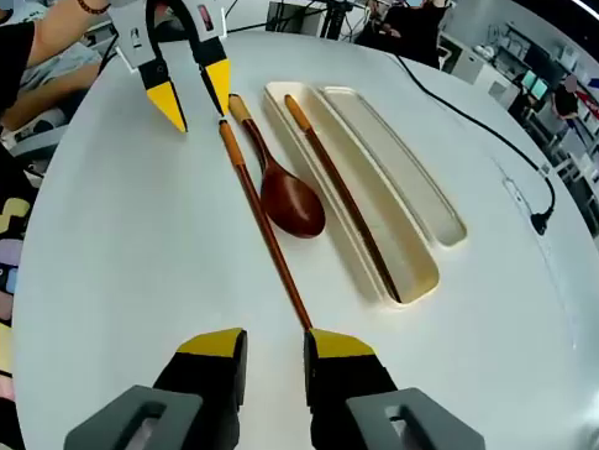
Input: If you measured straight from the spot at pixel (147, 111) to the spot at pixel (319, 223) with a ruler, what would you get? Reply in plain English.
Output: 206 millimetres or so.
Input: How much distance separates the camera from the spot at pixel (147, 146)? Reply in plain English.
Output: 190 millimetres.
Input: what depth is the spot at pixel (444, 242) at
Reply in plain English.
Output: Estimated at 205 millimetres.
Input: Does the camera see the spot at pixel (319, 223) at a greater distance than the spot at pixel (131, 367)? Answer yes or no.
Output: Yes.
Input: What's the distance from my viewpoint to the spot at pixel (147, 111)? Reply in plain English.
Output: I'd say 214 millimetres.
Input: What distance separates the spot at pixel (261, 294) from the camera? Reply in plain English.
Output: Depth: 148 millimetres.
Input: What's the camera's distance to the spot at pixel (267, 95)? Reply in plain English.
Output: That's 238 millimetres.
